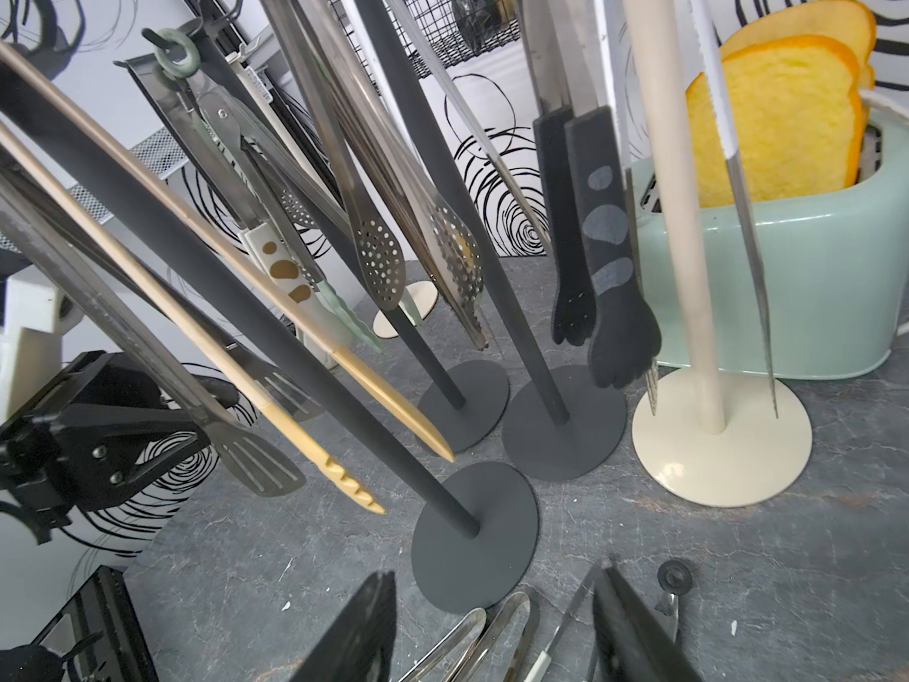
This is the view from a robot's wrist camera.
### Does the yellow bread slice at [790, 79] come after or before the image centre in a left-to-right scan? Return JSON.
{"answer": "after"}

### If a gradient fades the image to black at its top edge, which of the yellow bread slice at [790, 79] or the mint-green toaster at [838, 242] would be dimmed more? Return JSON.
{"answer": "the yellow bread slice"}

